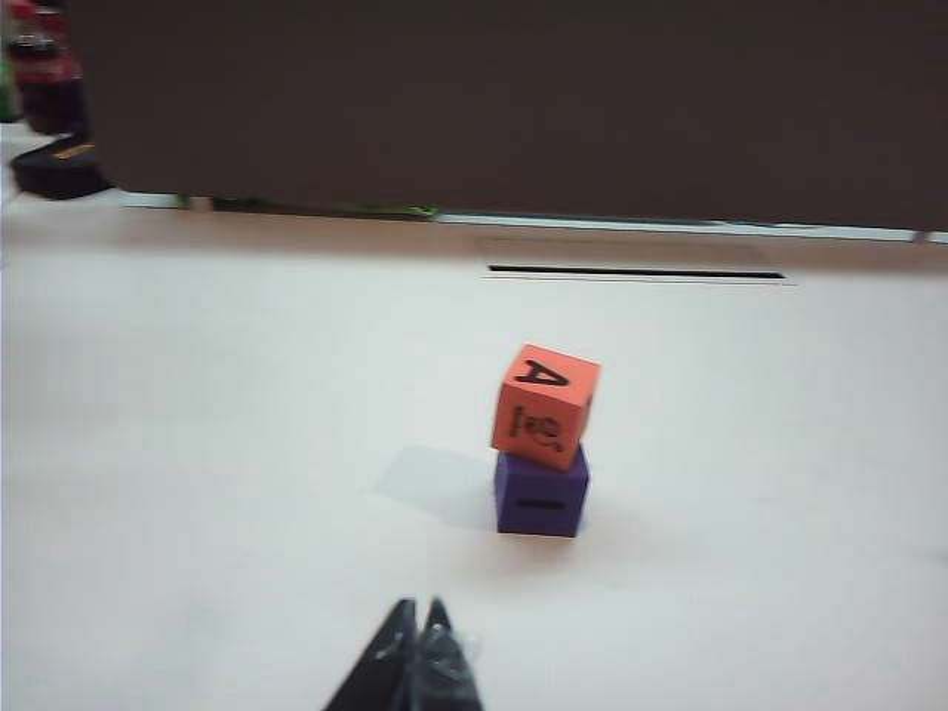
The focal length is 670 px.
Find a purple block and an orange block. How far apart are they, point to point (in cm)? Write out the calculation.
Purple block: pixel (541, 496), depth ≈ 40.8 cm
Orange block: pixel (548, 385), depth ≈ 39.1 cm
Offset across the image ≈ 6.8 cm
Depth offset = 40.8 - 39.1 = 1.7 cm
Distance = sqrt(offset across the image^2 + depth offset^2) = sqrt(6.8^2 + 1.7^2) = 7.0 cm
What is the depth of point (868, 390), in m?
0.63
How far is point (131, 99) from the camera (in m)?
0.70
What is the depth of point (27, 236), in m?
0.68
